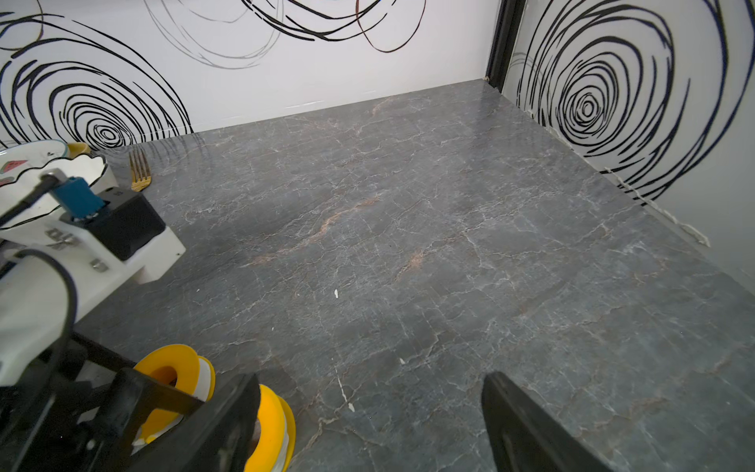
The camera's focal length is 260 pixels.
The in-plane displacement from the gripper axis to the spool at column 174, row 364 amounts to 0.14 metres left and 0.07 metres down.
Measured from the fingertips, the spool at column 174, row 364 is 0.17 metres away.
